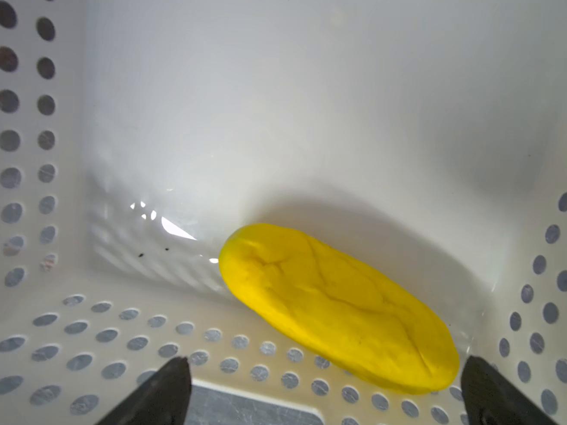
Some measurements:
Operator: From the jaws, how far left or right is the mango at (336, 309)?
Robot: 0.006 m right, roughly.
